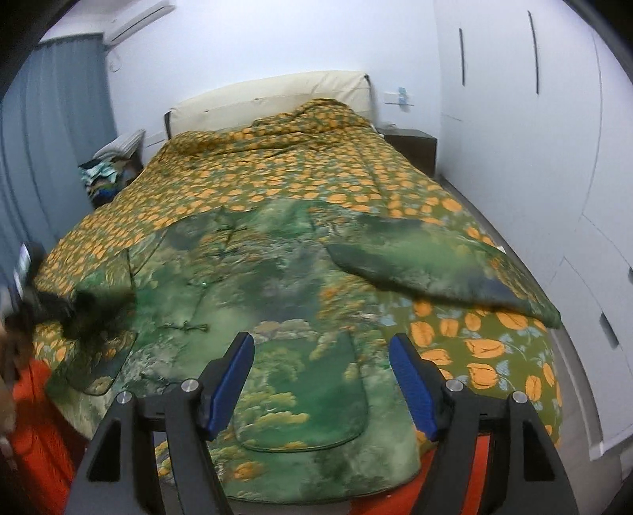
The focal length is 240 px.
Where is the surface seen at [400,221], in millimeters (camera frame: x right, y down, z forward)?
(160, -104, 457)

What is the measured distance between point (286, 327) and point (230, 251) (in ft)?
0.780

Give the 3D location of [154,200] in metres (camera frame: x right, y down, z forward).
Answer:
(-0.749, -0.331, 0.884)

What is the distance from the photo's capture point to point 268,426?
0.206 m

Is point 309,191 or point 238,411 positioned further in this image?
point 309,191

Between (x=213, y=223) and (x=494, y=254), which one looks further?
(x=213, y=223)

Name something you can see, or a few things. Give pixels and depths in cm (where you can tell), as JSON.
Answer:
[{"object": "air conditioner", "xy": [138, 20]}, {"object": "dark nightstand", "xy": [411, 144], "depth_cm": 148.6}, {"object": "bed", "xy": [422, 195], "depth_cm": 56.5}, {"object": "plain white wall", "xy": [276, 35]}, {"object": "white wardrobe", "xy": [554, 118]}, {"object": "cream padded headboard", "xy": [269, 99], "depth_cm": 142.9}]

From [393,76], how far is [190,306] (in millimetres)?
2098

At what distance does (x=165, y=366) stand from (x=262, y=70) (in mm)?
2077

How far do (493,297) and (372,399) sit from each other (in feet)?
0.803

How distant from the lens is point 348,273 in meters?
0.385

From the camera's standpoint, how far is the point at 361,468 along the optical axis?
0.162 metres

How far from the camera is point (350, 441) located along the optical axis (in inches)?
7.21

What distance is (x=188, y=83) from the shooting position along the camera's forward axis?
139.6 centimetres

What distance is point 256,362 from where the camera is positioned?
10.90 inches

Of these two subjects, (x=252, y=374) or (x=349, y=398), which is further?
(x=252, y=374)

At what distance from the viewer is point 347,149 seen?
1.080 m

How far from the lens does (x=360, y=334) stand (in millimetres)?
289
